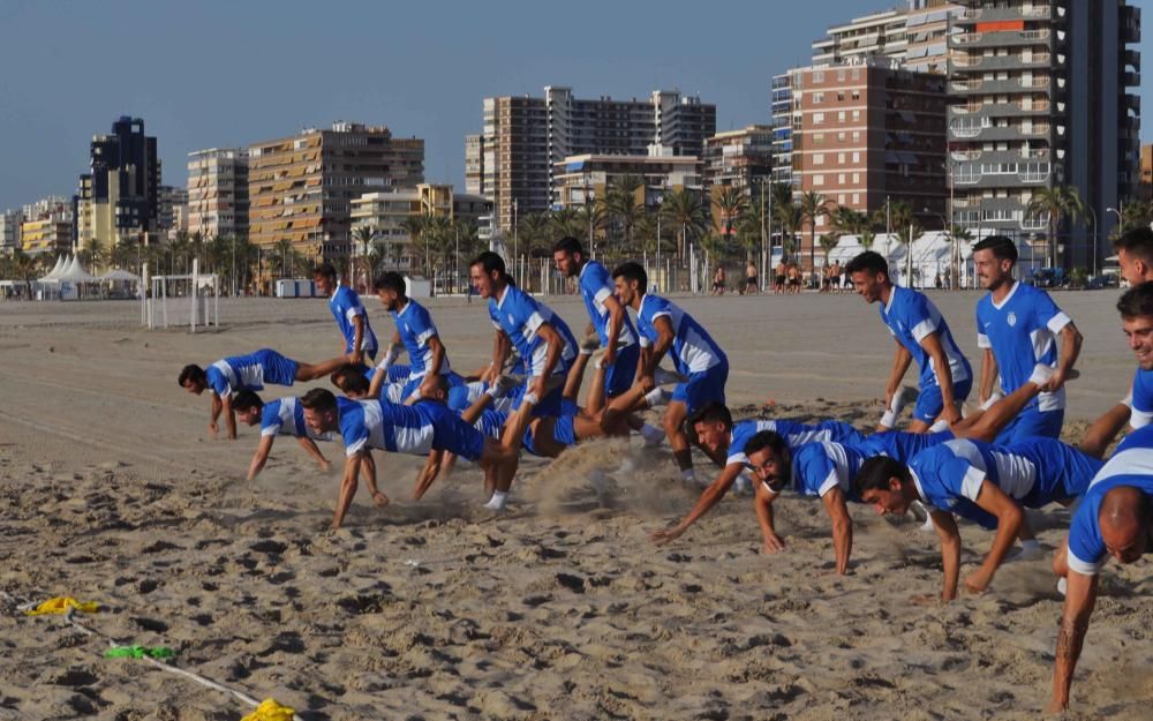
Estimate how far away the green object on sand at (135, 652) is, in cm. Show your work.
Edge pixels: (105, 651), (174, 652)
True size: about 30.2 cm
Size in the image = sqrt((174 - 105)^2 + (652 - 651)^2) = 69 px
Focal length: about 1590 px
Depth = focal length * true size / size in the image = 1590 * 30.2 / 69 = 695.9 cm
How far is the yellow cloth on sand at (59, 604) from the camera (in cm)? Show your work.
Edge pixels: (26, 610), (101, 606)
True size: about 36.9 cm
Size in the image = sqrt((101 - 26)^2 + (610 - 606)^2) = 75 px
Depth = focal length * true size / size in the image = 1590 * 36.9 / 75 = 782.3 cm
